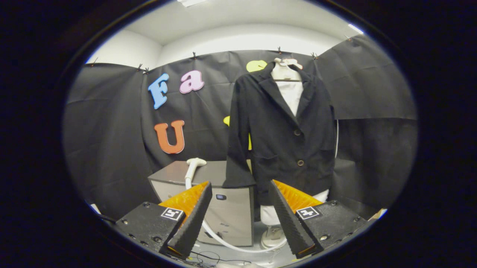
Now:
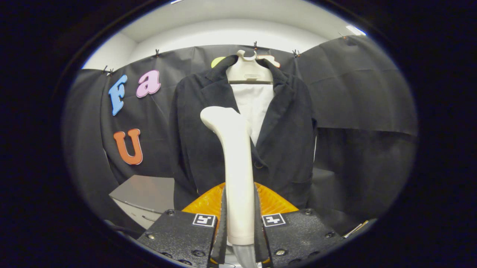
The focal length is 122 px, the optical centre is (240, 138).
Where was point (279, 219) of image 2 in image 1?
on the gripper
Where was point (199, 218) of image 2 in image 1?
on the gripper
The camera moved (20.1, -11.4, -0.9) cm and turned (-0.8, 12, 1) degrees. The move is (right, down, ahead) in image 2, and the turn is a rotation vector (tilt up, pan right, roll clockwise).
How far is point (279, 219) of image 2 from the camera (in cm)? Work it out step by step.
Same point in image 1: it moves with the camera, so can't triangulate
Depth: about 6.0 cm
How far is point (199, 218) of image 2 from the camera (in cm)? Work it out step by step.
Same point in image 1: it moves with the camera, so can't triangulate
Depth: about 6.2 cm
